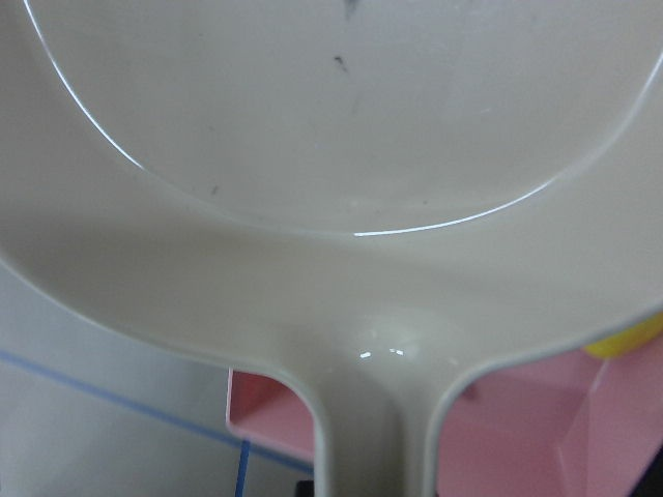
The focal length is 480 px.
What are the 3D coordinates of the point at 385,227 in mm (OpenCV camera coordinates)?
(19, -9, 170)

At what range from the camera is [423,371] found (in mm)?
127

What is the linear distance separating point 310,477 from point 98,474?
0.338m

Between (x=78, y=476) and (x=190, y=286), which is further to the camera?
(x=78, y=476)

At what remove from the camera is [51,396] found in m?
0.657

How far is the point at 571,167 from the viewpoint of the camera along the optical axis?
6.24 inches

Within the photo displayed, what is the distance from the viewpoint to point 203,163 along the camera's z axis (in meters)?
0.170

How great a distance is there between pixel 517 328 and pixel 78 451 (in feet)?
2.462

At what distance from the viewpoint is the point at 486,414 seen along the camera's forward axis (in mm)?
474

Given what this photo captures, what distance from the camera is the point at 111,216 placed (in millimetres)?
154

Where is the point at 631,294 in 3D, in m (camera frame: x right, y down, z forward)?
(0.078, 0.011, 0.124)

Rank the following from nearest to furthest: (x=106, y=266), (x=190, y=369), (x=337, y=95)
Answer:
(x=106, y=266), (x=337, y=95), (x=190, y=369)

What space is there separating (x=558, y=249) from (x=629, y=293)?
0.025m

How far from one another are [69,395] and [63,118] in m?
0.598

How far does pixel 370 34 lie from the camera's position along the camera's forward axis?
0.156 m

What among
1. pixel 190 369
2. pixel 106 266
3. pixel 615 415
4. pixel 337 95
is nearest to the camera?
pixel 106 266

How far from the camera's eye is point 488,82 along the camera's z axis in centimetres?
15.6

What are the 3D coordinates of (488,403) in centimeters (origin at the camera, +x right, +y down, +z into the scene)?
(15.2, 14.8, 46.9)

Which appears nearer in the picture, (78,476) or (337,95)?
(337,95)

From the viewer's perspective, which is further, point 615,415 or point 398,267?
point 615,415

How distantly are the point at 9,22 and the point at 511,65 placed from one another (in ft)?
0.533

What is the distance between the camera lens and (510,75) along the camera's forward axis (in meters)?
0.155

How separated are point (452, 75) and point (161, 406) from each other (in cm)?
57.6
